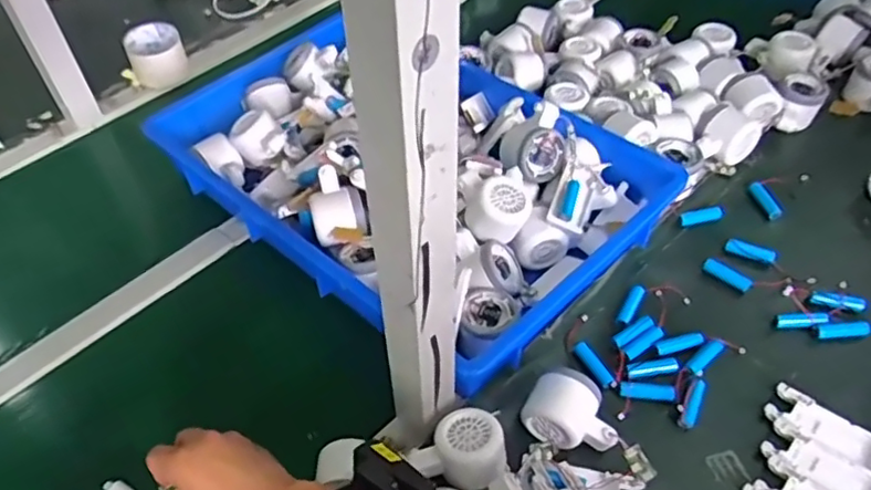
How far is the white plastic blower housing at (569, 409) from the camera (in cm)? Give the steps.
Edges: (523, 426), (611, 427)
Physical span ≈ 7.8 cm
Span in the image = √((611 − 523)² + (427 − 426)²) = 88 px
Focal length ≈ 640 px
Depth = focal length × physical span / span in the image = 640 × 7.8 / 88 = 56.7 cm
